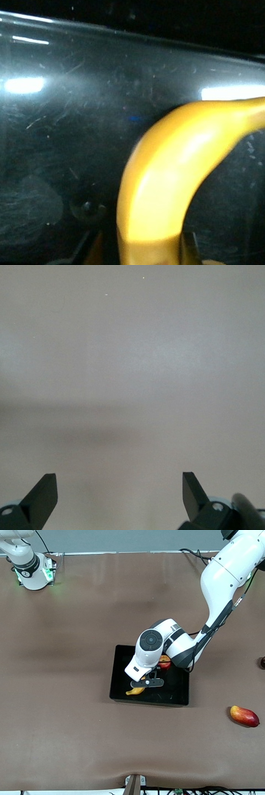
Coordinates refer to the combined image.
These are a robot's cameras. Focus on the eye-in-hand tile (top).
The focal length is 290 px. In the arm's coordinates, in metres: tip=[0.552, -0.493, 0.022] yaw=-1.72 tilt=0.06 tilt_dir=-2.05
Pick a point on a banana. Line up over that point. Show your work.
Banana: pixel (173, 181)
Going straight down, the gripper lands at: (139, 257)
Offset right in the image ~ 0.018 m
Offset up in the image ~ 0.047 m
Image right, in the arm's axes = (cos(yaw), sin(yaw)) = (cos(-1.72), sin(-1.72)) = (-0.149, -0.989)
Image up, in the arm's axes = (-sin(yaw), cos(yaw)) = (0.989, -0.149)
Move = offset right * image right + offset up * image up = 0.018 * (-0.149, -0.989) + 0.047 * (0.989, -0.149) = (0.044, -0.025) m
New position = tip + move = (0.552, -0.493) + (0.044, -0.025) = (0.596, -0.518) m
Distance to move = sqrt(0.044**2 + (-0.025)**2) = 0.051 m
Lined up to begin with (within 0.02 m)? 0.051 >= 0.02, so no
